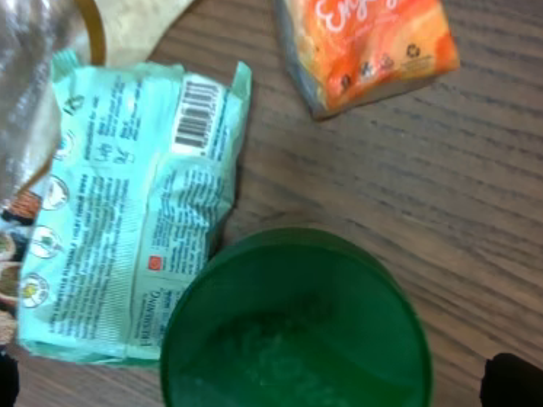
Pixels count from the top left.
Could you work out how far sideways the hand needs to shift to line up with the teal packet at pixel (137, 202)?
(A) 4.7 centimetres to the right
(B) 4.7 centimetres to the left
(B)
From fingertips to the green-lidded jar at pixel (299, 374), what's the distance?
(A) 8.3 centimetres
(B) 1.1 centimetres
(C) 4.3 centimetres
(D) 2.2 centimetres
(D)
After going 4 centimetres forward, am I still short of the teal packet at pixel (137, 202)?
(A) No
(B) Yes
(B)
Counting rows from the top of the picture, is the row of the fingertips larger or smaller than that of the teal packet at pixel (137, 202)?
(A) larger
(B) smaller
(A)
